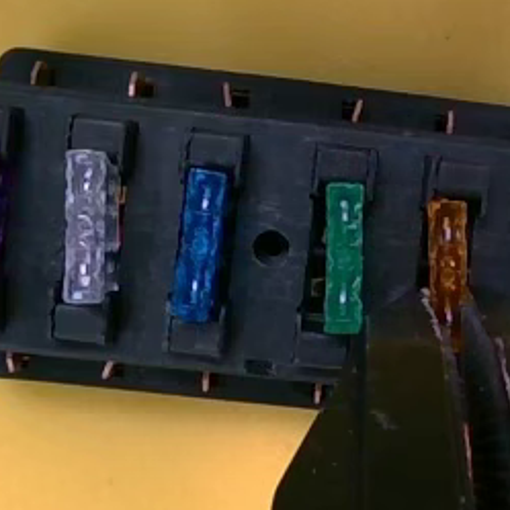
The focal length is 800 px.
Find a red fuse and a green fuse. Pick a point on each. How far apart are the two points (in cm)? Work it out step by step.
Red fuse: at (449, 271), depth ~ 10.5 cm
Green fuse: at (345, 197), depth ~ 10.4 cm
Difference across the image ~ 1.7 cm
Depth difference = 10.5 - 10.4 = 0.1 cm
Distance = sqrt(difference across the image**2 + depth difference**2) = sqrt(1.7**2 + 0.1**2) = 1.7 cm
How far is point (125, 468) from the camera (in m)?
0.129
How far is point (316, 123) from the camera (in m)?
0.108
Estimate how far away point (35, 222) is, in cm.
10.6
